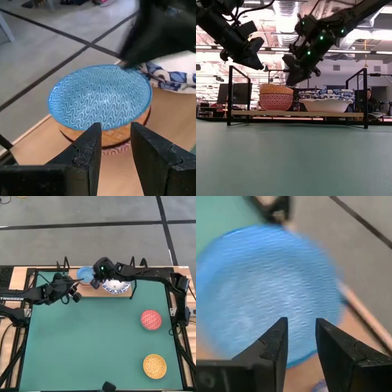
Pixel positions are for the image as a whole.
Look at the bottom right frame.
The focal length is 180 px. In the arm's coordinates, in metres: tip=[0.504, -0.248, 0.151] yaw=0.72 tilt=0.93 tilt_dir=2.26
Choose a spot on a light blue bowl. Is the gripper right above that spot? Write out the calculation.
Light blue bowl: at (264, 289)
Going straight down, the gripper lands at: (288, 369)
Gap right in the picture ≈ -0.028 m
Gap up in the picture ≈ 0.043 m
Picture right, in the arm's axes = (cos(yaw), sin(yaw)) = (cos(0.72), sin(0.72)) = (0.752, 0.659)
Picture up, in the arm's axes = (-sin(yaw), cos(yaw)) = (-0.659, 0.752)
Move = gap right × picture right + gap up × picture up = -0.028 × (0.752, 0.659) + 0.043 × (-0.659, 0.752) = (-0.049, 0.014) m
Target = tip + move = (0.504, -0.248) + (-0.049, 0.014) = (0.455, -0.234) m
Length of the move = √((-0.049)² + 0.014²) = 0.051 m
Lined up (within 0.02 m)? 0.051 ≥ 0.02, so no
